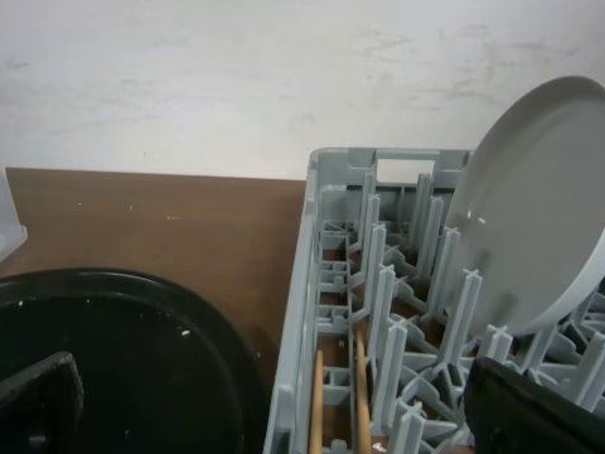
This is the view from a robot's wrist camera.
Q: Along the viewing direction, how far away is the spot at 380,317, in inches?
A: 11.4 in
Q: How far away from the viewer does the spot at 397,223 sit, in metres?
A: 0.487 m
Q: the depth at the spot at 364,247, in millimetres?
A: 383 mm
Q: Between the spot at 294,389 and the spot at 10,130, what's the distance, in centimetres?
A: 70.4 cm
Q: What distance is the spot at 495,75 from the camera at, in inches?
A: 21.4 in
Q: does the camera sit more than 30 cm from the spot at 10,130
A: yes
